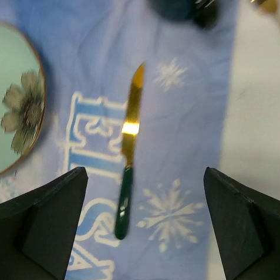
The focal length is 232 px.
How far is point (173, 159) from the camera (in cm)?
24.8
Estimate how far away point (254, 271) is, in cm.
7.9
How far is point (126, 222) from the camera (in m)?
0.253
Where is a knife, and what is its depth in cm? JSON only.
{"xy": [128, 153], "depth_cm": 25.7}
